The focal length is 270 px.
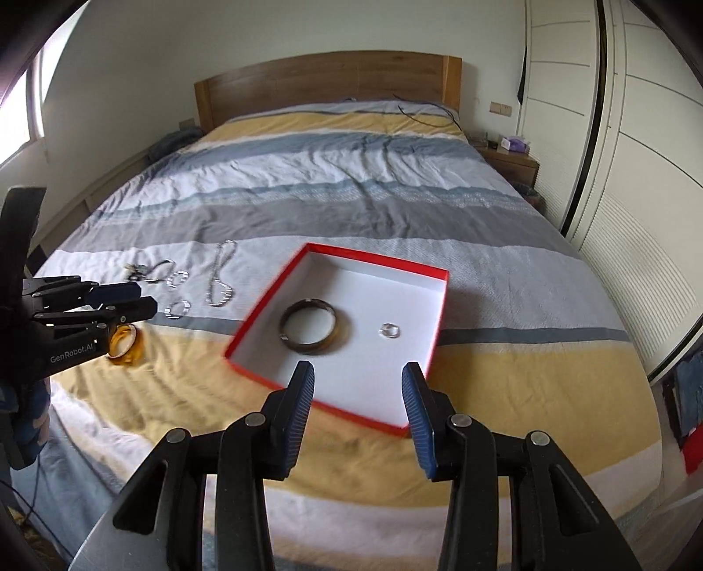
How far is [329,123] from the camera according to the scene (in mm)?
1181

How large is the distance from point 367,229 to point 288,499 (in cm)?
41.2

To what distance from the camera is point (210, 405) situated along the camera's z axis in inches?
9.93

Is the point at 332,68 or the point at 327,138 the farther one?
the point at 332,68

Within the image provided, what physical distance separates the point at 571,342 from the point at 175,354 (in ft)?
1.751

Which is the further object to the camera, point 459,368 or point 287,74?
point 287,74

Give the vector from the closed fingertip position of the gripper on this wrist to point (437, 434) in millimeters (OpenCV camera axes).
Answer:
(22, 3, -59)

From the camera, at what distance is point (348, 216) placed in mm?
497

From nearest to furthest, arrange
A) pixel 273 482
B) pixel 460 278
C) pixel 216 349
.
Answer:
pixel 273 482, pixel 216 349, pixel 460 278

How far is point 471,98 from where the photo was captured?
53.17 inches

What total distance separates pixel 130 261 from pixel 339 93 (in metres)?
1.600

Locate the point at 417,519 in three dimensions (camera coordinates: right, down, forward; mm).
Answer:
(51, 188, 170)

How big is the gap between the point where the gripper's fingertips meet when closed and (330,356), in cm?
17.4

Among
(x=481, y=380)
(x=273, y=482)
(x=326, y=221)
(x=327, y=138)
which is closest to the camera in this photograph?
(x=273, y=482)

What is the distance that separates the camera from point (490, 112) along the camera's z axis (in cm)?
139.6

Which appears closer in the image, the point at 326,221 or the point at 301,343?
the point at 301,343

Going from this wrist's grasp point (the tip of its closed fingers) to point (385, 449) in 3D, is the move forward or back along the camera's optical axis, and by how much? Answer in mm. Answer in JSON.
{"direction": "forward", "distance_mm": 94}

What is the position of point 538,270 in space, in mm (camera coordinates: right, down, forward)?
(300, -47, 376)

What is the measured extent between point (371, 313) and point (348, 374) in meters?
0.087

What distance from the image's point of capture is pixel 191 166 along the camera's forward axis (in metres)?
0.965

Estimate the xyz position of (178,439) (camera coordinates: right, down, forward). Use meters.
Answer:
(-0.054, 0.042, 0.061)

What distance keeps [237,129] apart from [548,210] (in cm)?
187.3

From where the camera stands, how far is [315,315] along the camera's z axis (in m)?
0.337

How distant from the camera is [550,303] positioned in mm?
328

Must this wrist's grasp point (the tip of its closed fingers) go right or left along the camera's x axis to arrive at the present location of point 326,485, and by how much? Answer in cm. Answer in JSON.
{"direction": "left", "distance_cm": 2.9}

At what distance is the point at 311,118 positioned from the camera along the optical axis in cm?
119.8

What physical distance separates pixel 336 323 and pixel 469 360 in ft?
0.528
